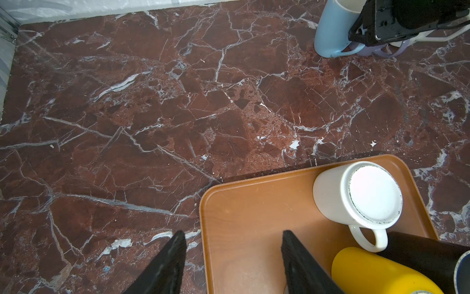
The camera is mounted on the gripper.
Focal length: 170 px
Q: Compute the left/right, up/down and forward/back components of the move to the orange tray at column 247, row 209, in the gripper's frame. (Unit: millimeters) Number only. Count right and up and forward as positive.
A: [25, -129, 145]
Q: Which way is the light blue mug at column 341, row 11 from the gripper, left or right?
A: right
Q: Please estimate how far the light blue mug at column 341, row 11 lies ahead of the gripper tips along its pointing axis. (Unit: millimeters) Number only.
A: 282
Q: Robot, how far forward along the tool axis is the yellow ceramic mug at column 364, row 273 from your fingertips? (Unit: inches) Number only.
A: 2.2
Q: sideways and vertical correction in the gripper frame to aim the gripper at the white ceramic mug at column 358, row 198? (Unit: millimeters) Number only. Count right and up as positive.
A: [162, -64]
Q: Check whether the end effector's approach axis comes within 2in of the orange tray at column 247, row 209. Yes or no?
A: No
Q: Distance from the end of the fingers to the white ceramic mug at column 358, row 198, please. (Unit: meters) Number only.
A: 0.201
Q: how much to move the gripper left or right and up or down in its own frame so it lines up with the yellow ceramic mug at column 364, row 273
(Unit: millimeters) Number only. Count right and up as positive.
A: [168, -141]
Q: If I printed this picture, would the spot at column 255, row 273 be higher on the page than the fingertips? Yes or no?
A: No
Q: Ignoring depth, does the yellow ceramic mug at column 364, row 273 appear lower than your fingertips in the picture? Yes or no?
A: Yes
